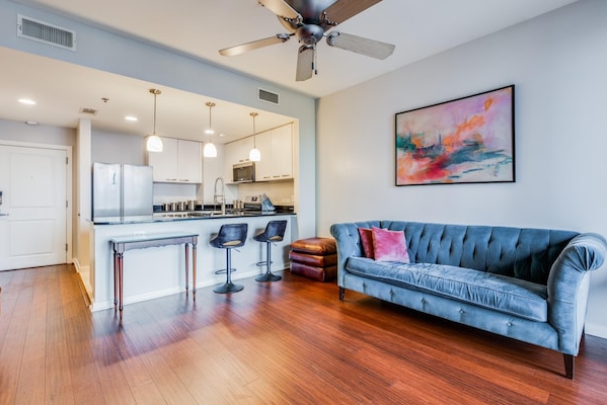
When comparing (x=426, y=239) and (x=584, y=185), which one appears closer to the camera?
(x=584, y=185)

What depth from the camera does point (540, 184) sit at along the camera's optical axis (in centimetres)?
281

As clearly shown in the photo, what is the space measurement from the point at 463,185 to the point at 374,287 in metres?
1.50

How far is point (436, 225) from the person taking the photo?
341 cm

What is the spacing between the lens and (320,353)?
2262mm

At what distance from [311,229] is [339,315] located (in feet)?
6.93

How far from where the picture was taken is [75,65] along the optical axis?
2.70 m

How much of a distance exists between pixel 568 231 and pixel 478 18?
6.85 feet

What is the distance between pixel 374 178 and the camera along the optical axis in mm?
4177

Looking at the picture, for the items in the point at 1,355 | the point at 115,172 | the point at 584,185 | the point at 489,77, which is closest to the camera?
the point at 1,355

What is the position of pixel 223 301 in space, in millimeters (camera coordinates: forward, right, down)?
(3345, -910, 1120)

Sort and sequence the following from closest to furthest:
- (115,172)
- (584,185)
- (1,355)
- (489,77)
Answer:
(1,355), (584,185), (489,77), (115,172)

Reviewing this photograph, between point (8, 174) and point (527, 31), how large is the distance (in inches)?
286

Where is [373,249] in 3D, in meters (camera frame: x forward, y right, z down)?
(3.35, 0.78, 0.53)

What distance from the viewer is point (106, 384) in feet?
6.10

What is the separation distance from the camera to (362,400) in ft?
5.74

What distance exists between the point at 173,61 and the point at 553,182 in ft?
13.3

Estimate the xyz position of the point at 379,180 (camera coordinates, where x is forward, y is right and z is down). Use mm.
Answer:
(4117, 1048, -302)

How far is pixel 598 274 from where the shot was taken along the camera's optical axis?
2.57 metres

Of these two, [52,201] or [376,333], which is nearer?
[376,333]

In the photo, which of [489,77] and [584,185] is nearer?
[584,185]

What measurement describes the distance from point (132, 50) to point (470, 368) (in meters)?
4.12

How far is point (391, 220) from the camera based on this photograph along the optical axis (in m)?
3.95
